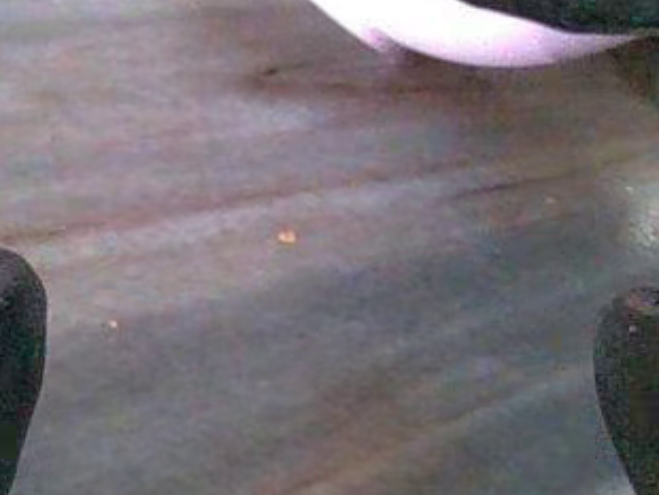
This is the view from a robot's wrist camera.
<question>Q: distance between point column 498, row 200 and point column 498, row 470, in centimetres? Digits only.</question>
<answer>7.1</answer>
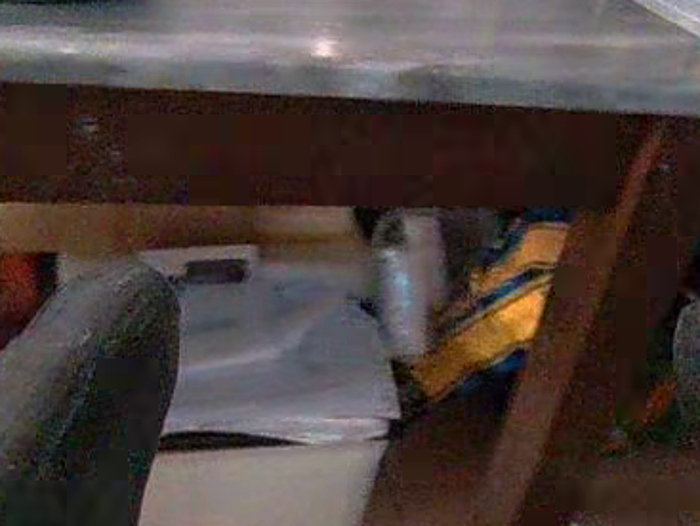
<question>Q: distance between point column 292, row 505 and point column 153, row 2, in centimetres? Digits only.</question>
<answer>64.9</answer>
